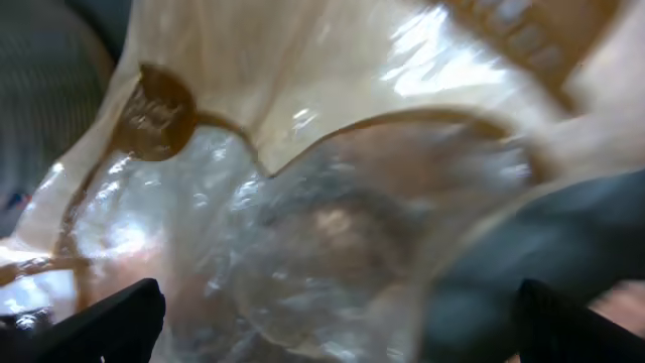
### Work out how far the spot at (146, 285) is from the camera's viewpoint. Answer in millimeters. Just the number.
86

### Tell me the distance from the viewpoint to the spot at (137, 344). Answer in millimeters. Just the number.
84

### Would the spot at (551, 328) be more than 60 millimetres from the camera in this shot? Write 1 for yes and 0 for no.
1

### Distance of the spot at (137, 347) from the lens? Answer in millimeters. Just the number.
84

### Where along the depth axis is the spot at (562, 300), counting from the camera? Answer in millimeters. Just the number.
75

